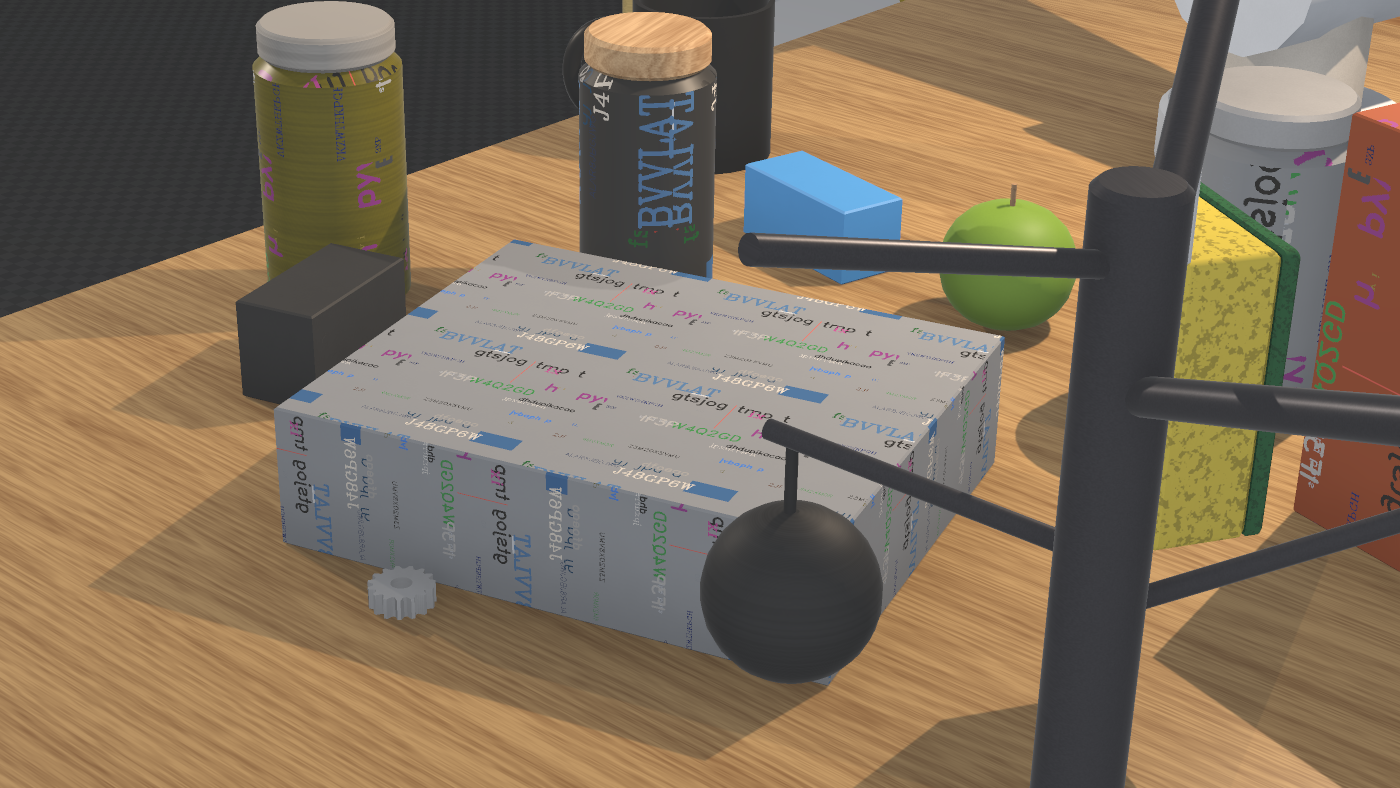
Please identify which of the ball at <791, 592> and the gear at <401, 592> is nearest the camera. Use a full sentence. The ball at <791, 592> and the gear at <401, 592> differ in depth, and the closer of them is the ball.
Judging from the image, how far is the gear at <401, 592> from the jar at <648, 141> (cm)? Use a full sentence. A string stretched from the gear at <401, 592> to the jar at <648, 141> would measure 27.4 cm.
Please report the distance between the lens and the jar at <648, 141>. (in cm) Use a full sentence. From where the picture was taken, the jar at <648, 141> is about 100.3 cm away.
